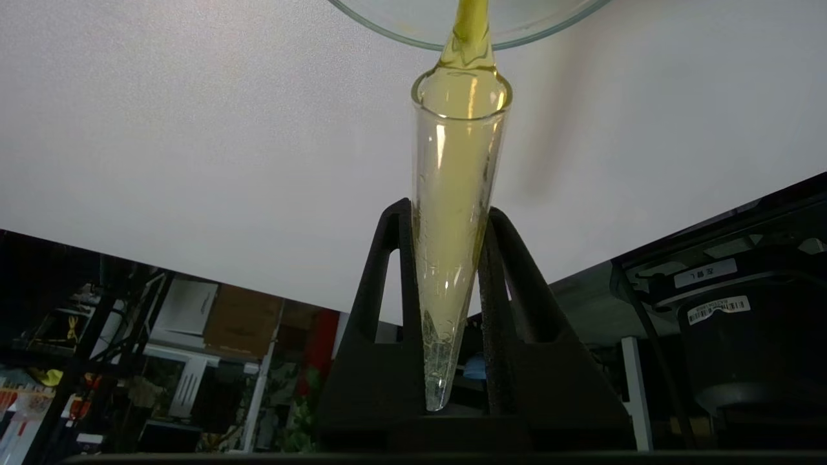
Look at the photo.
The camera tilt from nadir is 61 deg.
